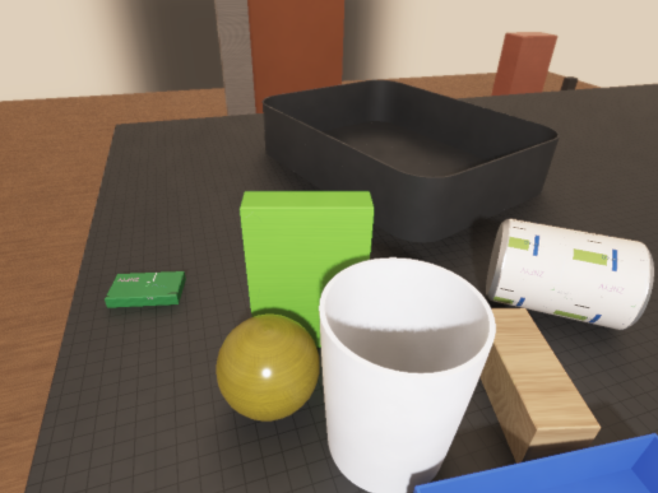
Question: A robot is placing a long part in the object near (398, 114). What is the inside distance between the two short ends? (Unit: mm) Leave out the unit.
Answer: 354

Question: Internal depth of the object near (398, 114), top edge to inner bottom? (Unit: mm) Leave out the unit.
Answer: 75

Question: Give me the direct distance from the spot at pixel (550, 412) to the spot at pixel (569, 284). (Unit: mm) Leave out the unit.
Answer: 122

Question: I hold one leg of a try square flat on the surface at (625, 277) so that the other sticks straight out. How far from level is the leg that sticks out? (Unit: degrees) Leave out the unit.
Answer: 42

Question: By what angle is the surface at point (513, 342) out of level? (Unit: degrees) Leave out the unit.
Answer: 0

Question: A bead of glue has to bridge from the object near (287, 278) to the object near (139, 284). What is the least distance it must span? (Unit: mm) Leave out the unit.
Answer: 78

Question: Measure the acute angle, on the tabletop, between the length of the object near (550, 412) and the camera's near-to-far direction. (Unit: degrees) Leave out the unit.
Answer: 4

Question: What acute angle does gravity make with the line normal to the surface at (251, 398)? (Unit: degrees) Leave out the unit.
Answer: 75

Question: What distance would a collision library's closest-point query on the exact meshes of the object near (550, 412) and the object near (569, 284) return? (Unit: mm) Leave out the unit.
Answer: 27

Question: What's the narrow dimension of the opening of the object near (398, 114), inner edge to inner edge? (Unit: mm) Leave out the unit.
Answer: 265

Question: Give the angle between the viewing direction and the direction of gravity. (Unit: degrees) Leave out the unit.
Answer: 56

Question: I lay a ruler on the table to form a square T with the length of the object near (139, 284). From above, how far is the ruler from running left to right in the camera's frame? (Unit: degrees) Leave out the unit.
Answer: 84

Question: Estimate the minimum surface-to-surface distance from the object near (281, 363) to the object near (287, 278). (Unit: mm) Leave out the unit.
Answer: 12

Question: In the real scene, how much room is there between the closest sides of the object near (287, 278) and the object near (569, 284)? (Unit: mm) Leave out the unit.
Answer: 112

